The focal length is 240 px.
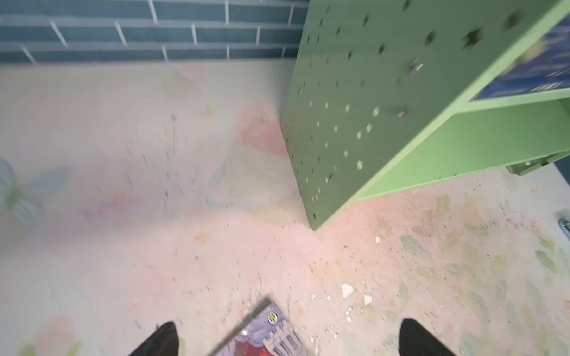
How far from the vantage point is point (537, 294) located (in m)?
0.42

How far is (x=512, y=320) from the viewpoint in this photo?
0.39m

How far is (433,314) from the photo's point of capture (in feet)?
1.20

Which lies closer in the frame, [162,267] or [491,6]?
[491,6]

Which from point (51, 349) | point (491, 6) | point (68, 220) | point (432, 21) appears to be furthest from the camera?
point (68, 220)

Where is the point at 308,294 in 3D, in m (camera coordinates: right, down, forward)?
(0.035, 0.163, 0.341)

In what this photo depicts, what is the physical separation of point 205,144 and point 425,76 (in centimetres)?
34.7

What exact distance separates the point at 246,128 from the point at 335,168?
0.732 feet

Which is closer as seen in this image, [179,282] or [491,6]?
[491,6]

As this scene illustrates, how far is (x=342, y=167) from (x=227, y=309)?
0.23 m

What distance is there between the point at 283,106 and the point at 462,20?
37.2cm

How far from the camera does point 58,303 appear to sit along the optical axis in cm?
28.5

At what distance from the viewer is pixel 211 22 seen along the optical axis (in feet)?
1.53

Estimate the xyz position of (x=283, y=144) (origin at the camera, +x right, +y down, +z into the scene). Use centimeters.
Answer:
(-0.3, -5.6, 44.6)

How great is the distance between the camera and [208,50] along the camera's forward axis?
50.9 cm

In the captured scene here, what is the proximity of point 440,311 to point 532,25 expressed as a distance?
0.40 meters

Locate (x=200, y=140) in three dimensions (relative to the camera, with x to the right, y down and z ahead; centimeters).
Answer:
(-14.8, -5.8, 41.7)

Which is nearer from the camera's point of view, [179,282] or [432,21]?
[432,21]

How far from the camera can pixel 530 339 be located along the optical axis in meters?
0.38

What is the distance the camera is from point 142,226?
0.34 m

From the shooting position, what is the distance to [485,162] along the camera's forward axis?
348mm

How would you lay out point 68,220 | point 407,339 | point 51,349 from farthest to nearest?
point 68,220
point 51,349
point 407,339

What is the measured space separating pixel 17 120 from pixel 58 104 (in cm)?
5.6
